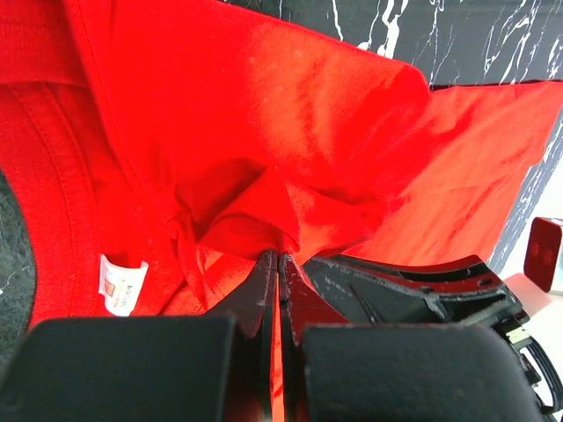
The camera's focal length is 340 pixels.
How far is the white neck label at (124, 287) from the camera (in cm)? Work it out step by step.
Actual size ≈ 1.9 cm
Endpoints: (99, 283), (140, 290)
Size in pixels = sqrt((140 - 99)^2 + (290 - 283)^2) = 42 px
Depth = focal length * actual size / size in pixels = 340 * 1.9 / 42 = 15.4 cm
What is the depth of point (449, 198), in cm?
37.4
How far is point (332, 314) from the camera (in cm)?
8.2
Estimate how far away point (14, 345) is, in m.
0.156
